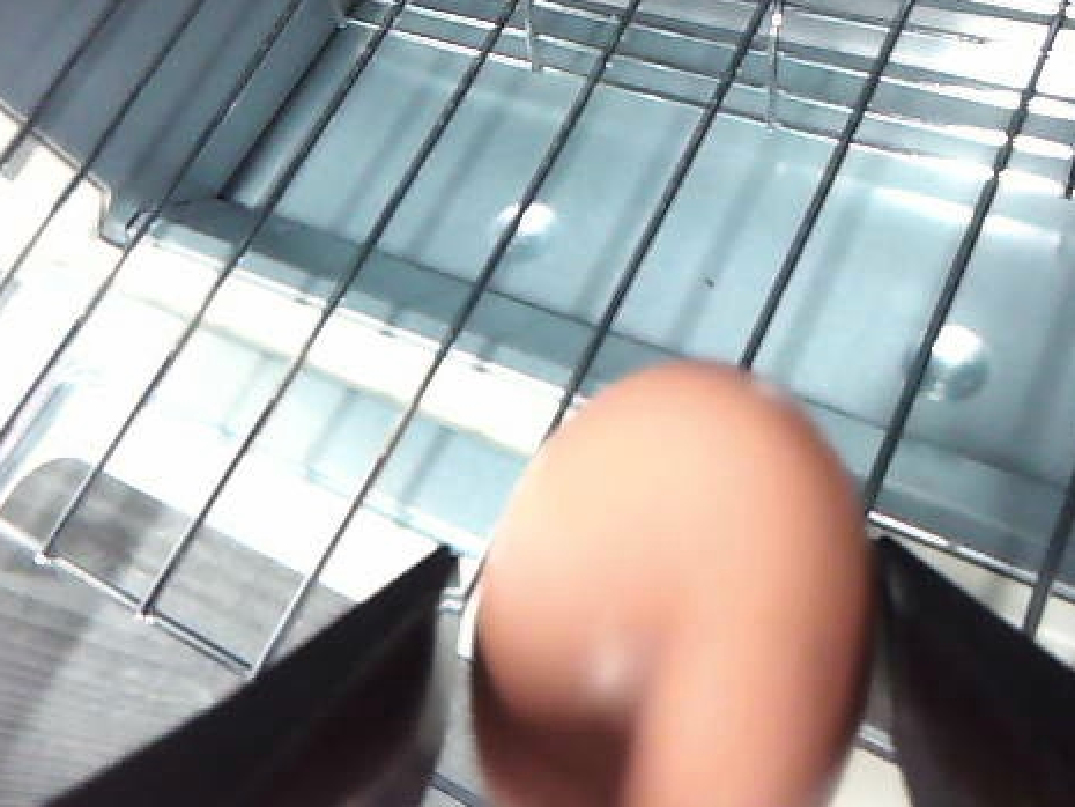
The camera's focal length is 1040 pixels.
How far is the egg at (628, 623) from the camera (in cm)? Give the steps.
Real size: about 4.3 cm
Edge pixels: (477, 623), (870, 623)
Size in pixels = 870 - 477 = 393 px
Depth = focal length * real size / size in pixels = 1040 * 4.3 / 393 = 11.4 cm
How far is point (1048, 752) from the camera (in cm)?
7.7
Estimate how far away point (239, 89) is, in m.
0.261
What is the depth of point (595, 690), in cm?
10.5
